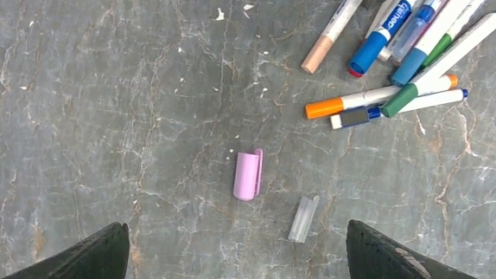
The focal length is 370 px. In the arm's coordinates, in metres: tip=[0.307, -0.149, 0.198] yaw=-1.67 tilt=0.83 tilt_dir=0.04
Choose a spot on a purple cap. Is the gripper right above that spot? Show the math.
Purple cap: pixel (249, 165)
Where the gripper would land: (269, 189)
Error right in the picture ≈ -0.014 m
Error up in the picture ≈ 0.022 m
Picture right, in the arm's axes = (cos(yaw), sin(yaw)) = (cos(-1.67), sin(-1.67)) = (-0.099, -0.995)
Picture up, in the arm's axes = (-sin(yaw), cos(yaw)) = (0.995, -0.099)
Move = error right · picture right + error up · picture up = -0.014 · (-0.099, -0.995) + 0.022 · (0.995, -0.099) = (0.023, 0.012) m
Goal = tip + move = (0.307, -0.149) + (0.023, 0.012) = (0.330, -0.137) m
Distance to move = √(0.023² + 0.012²) = 0.026 m
Lined up (within 0.02 m)? 0.026 ≥ 0.02, so no
